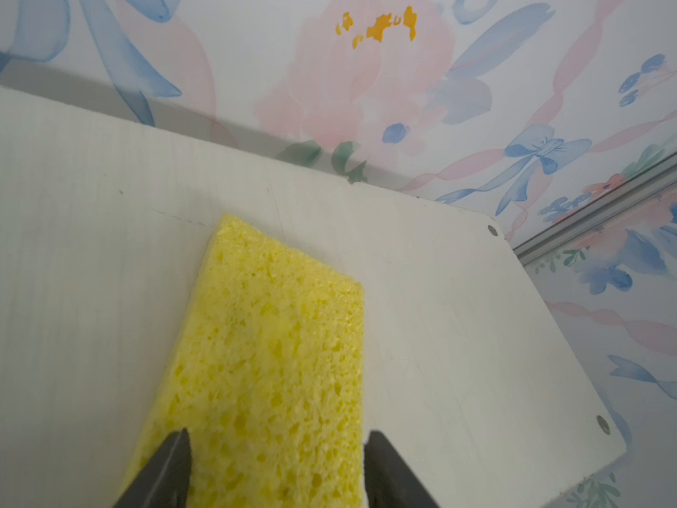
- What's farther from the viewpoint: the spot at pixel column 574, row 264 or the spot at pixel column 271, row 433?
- The spot at pixel column 574, row 264.
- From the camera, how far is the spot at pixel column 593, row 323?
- ~27.8 inches.
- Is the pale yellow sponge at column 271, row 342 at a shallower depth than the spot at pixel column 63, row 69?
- Yes.
